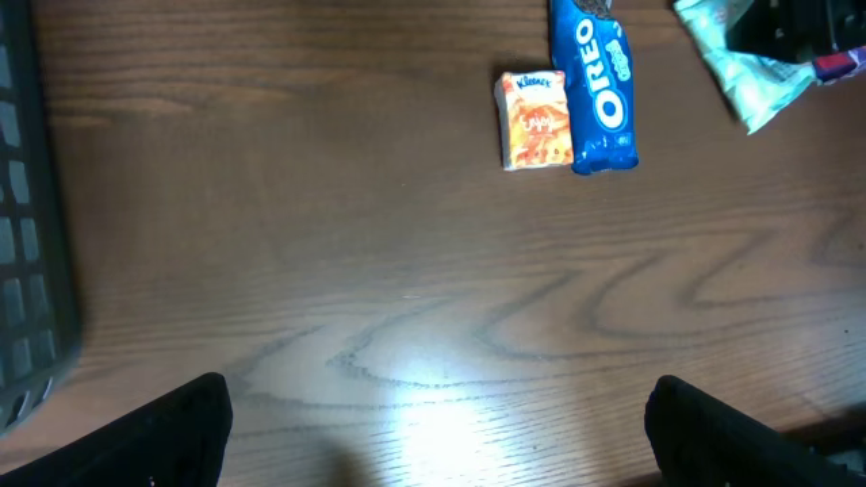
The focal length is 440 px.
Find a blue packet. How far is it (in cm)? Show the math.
Location: (590, 49)
Opposite edges: (566, 87), (631, 78)
Apparent size = sqrt((631 - 566)**2 + (87 - 78)**2) = 66 px
True size ~ 5.1 cm
Distance = focal length * true size / apparent size = 440 * 5.1 / 66 = 34.0 cm
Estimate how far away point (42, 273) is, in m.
0.285
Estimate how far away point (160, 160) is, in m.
0.328
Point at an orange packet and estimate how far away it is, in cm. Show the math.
Location: (531, 92)
Opposite edges: (527, 73), (539, 167)
Apparent size = sqrt((539 - 527)**2 + (167 - 73)**2) = 95 px
True size ~ 7.3 cm
Distance = focal length * true size / apparent size = 440 * 7.3 / 95 = 33.8 cm
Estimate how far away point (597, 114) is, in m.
0.342
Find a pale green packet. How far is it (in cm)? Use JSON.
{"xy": [762, 81], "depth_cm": 37.8}
